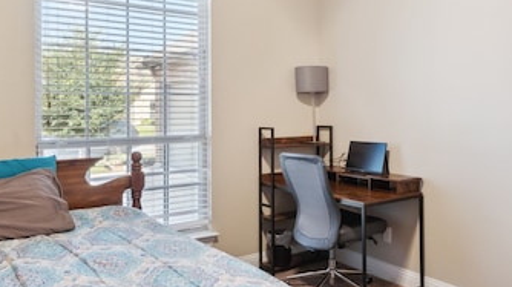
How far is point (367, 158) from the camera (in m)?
3.680
